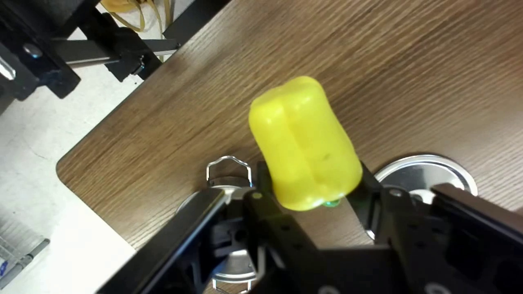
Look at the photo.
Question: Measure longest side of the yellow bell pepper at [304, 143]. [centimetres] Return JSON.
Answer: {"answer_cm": 6.5}

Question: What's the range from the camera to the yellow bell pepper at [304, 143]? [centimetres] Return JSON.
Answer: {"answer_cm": 14.9}

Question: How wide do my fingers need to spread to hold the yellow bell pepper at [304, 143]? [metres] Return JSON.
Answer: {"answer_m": 0.044}

